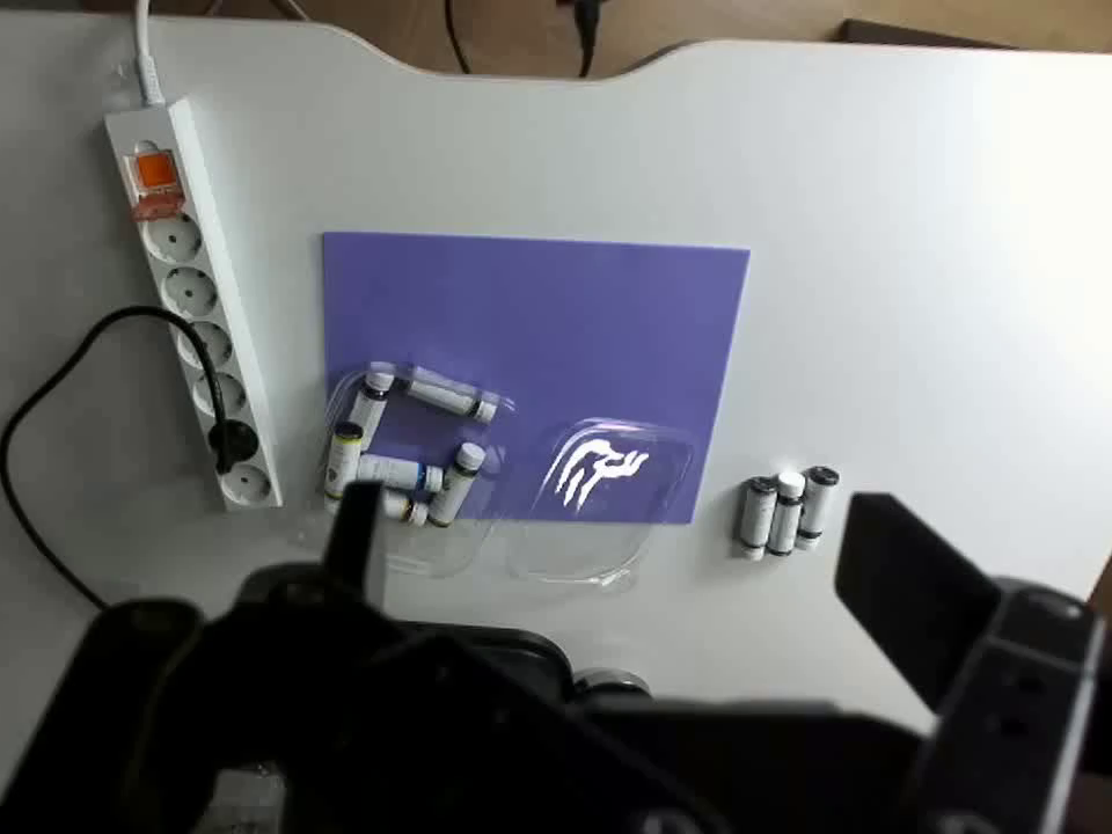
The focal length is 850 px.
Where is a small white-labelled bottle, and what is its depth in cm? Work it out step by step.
Pixel: (400, 473)
Edges: (357, 466), (444, 481)
Span in pixels = √((444 - 357)² + (481 - 466)²) = 88 px
Real span ≈ 7.4 cm
Depth = focal length · real span / span in pixels = 850 · 7.4 / 88 = 71.5 cm
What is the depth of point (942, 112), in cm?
60.5
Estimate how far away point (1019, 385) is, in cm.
71.4
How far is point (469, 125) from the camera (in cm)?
59.9
